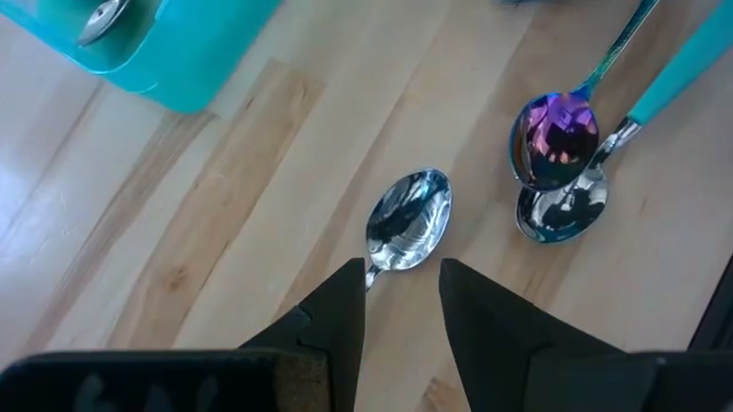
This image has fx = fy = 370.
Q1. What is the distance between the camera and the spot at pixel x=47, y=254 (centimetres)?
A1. 23.9 centimetres or so.

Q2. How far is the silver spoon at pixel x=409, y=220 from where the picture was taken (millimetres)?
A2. About 197 millimetres from the camera.

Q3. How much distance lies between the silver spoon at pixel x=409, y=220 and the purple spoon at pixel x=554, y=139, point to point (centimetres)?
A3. approx 8.1 centimetres

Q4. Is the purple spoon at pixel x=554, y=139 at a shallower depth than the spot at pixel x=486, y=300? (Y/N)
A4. N.

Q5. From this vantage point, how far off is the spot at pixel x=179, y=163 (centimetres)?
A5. The camera is 23.7 centimetres from the spot at pixel x=179, y=163.

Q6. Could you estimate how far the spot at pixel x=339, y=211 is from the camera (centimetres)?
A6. That's 21.7 centimetres.

